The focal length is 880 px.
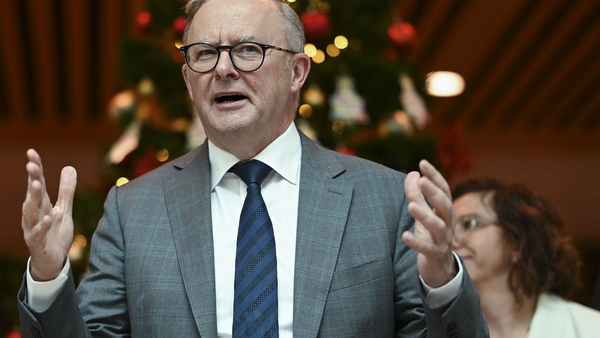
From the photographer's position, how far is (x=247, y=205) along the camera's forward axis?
1.87 m

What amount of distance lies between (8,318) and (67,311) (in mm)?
6381

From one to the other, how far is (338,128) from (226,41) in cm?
197

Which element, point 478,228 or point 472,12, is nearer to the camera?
point 478,228

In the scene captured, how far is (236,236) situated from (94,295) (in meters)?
0.31

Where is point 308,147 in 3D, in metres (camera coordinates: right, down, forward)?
(0.02, -0.05, 1.99)

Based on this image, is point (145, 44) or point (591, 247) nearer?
point (145, 44)

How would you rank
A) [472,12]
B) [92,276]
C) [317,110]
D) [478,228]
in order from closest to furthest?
1. [92,276]
2. [478,228]
3. [317,110]
4. [472,12]

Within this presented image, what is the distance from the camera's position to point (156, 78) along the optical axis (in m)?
3.93

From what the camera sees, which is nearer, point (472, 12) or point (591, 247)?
point (472, 12)

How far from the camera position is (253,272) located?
1781 millimetres

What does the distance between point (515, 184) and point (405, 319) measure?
1.28 meters

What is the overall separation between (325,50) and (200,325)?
239cm

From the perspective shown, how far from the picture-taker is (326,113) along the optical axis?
392cm

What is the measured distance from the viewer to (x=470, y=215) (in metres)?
2.90

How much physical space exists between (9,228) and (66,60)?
102 inches

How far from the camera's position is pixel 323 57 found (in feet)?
12.8

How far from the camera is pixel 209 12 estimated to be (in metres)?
1.88

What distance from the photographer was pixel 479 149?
411 inches

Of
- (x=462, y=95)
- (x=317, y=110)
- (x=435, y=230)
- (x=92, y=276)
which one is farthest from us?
(x=462, y=95)

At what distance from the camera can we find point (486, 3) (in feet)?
24.3

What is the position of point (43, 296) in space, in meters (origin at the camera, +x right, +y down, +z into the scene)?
(-0.46, 0.23, 1.59)

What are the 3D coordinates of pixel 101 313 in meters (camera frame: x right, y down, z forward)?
(-0.41, 0.30, 1.81)
